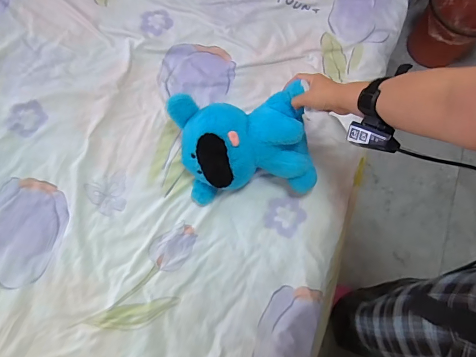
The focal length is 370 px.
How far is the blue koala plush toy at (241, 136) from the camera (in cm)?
71.8
